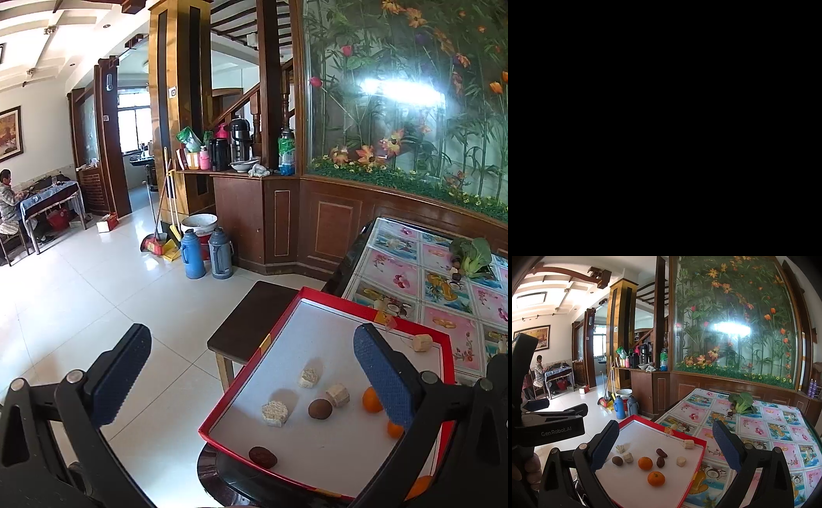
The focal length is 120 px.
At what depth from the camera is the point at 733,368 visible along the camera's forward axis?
49.84 inches

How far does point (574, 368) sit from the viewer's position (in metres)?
3.452

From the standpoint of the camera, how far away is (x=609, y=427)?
9.4cm

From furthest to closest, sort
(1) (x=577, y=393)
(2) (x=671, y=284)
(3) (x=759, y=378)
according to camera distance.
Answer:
(1) (x=577, y=393) → (2) (x=671, y=284) → (3) (x=759, y=378)

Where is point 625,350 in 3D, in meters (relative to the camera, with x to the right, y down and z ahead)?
(-0.738, -0.682, 2.064)

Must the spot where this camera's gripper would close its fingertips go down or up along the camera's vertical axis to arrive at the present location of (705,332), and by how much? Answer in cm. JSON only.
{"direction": "up", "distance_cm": 71.0}

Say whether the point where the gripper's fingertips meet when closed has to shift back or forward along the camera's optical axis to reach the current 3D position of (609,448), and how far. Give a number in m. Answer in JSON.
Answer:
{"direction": "back", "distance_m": 0.045}

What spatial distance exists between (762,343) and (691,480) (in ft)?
5.056

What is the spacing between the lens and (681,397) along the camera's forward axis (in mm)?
1620

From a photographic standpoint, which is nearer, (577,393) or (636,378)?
(636,378)

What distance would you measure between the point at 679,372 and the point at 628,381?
1.125 metres

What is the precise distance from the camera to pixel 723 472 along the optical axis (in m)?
0.211

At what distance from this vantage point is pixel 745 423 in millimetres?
398

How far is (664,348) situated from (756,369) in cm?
124.9

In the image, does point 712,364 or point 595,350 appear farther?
point 595,350

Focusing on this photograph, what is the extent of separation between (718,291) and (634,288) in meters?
1.735

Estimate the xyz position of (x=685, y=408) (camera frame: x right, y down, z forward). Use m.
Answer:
(0.093, 0.098, 0.533)

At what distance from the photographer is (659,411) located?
176.8 centimetres

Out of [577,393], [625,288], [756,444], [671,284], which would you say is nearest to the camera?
[756,444]

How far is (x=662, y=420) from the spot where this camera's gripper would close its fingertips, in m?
0.320

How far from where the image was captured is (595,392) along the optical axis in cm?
282.3

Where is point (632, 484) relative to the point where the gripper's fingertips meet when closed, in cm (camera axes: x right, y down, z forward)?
(-6.9, 16.5, 5.0)

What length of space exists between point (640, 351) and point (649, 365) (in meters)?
0.424

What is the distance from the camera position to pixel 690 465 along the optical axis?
0.787 feet

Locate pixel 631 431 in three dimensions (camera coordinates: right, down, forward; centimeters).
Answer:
(-11.0, 14.0, 35.1)

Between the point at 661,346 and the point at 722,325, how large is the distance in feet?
3.007

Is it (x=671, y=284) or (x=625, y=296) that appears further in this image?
(x=625, y=296)
